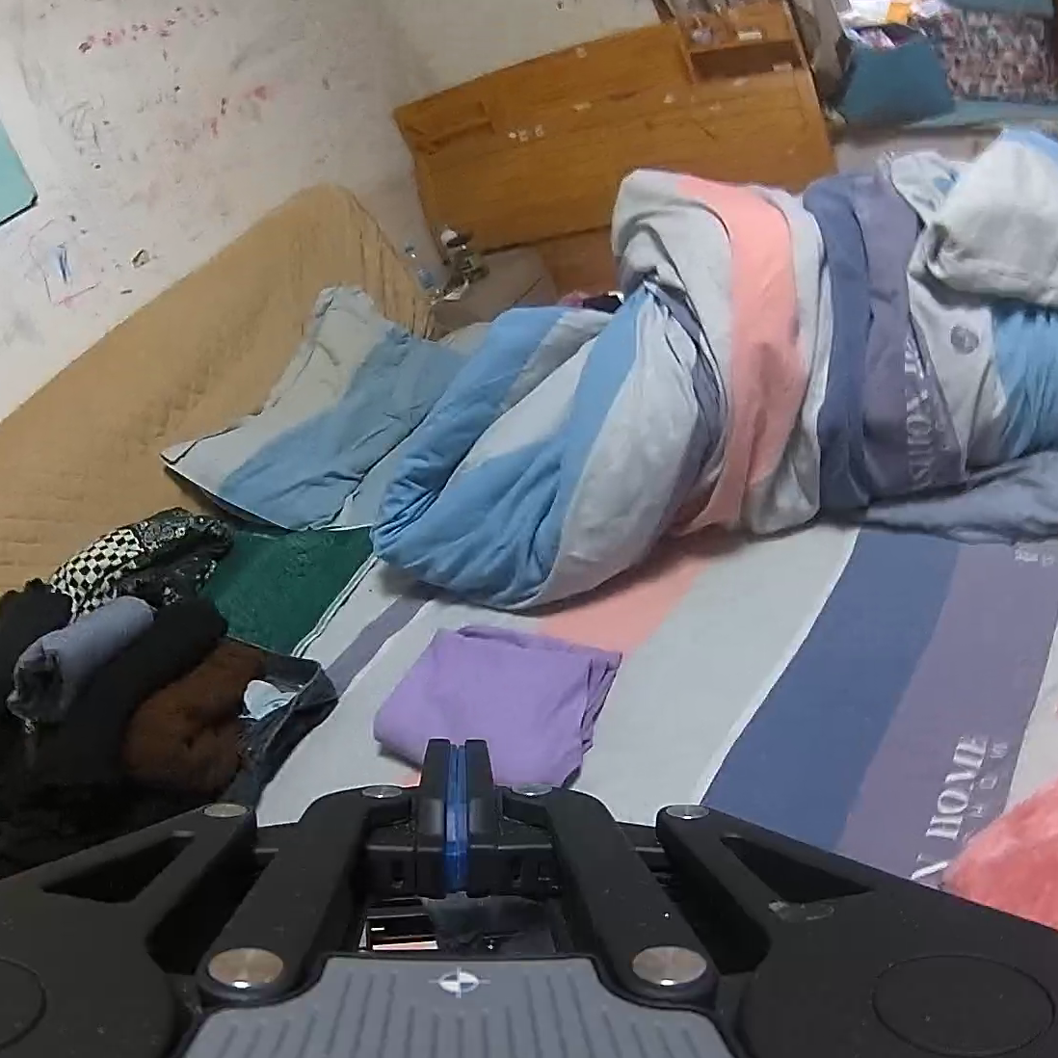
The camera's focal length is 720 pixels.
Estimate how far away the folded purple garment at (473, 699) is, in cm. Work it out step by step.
Actual size ≈ 24.7 cm
Edges: (397, 683), (595, 725)
Apparent size = √((595 - 397)² + (725 - 683)²) = 202 px
Distance = focal length · actual size / apparent size = 720 · 24.7 / 202 = 88.0 cm
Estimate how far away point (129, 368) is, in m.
1.445
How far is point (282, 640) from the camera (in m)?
1.110
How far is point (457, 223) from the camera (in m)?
2.506
